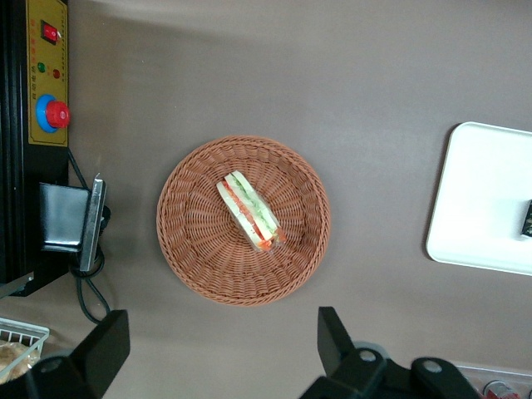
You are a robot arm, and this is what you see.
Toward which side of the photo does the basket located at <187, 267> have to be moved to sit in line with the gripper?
Right.
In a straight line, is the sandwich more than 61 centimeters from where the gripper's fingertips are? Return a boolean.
False
